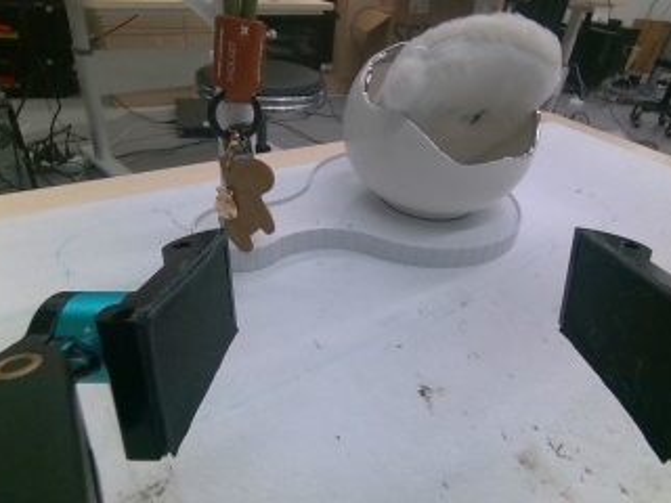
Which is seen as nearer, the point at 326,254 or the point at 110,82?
the point at 326,254

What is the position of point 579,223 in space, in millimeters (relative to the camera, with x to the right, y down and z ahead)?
(206, -24, 373)

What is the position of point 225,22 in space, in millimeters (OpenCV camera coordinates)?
(-51, -107, 213)

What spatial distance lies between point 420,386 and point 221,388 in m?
0.092

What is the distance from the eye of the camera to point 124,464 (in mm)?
174

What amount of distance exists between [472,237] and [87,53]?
162.7 cm

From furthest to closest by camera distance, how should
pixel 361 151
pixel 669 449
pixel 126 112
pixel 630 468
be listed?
pixel 126 112 → pixel 361 151 → pixel 630 468 → pixel 669 449

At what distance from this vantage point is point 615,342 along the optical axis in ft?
0.282

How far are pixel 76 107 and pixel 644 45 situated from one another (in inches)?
174.12

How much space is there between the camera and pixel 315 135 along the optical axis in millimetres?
2366

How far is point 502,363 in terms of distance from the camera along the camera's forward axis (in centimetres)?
23.3

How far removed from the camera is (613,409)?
0.213 meters

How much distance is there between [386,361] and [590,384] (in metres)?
0.105

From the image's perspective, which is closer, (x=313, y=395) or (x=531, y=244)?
(x=313, y=395)

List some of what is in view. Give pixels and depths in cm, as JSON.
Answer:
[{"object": "shell", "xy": [453, 126], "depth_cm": 29.2}, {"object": "orange tag", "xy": [237, 57], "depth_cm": 22.2}, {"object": "brown gingerbread-man charm", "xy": [248, 202], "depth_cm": 25.8}]

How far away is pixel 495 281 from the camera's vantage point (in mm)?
294

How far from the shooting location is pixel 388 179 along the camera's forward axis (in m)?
0.296

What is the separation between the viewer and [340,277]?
0.282 meters
